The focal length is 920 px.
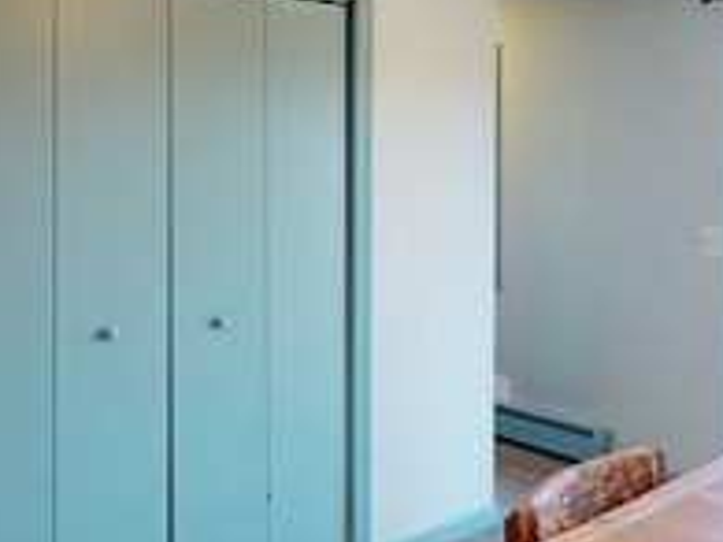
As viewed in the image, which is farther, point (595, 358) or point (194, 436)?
point (595, 358)

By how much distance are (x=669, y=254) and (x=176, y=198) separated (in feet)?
6.72

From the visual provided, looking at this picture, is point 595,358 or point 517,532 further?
point 595,358

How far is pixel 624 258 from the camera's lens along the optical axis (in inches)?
160

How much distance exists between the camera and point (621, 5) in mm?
4012

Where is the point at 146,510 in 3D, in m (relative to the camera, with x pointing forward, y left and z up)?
(2.94, 0.56, -0.69)

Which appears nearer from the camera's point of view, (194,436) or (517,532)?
(517,532)

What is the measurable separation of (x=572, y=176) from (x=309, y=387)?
5.96 feet

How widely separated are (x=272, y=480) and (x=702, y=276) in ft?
6.17

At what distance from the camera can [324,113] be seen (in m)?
3.19

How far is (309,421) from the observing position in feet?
10.6

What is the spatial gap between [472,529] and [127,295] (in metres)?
1.58

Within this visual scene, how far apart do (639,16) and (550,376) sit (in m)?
1.81

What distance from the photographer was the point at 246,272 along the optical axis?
3.09 m

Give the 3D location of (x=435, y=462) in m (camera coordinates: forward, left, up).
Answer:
(3.52, -0.31, -0.72)

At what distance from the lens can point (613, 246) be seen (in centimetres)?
413

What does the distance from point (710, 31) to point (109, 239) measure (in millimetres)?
2407

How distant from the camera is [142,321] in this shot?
2.91 m

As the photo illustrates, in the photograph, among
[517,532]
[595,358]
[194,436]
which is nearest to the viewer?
[517,532]

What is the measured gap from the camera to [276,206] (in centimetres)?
312

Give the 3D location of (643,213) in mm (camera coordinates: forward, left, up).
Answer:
(3950, -1270, 261)

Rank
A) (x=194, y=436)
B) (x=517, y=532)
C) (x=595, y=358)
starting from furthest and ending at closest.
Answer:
(x=595, y=358) > (x=194, y=436) > (x=517, y=532)

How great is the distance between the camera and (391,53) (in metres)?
3.31
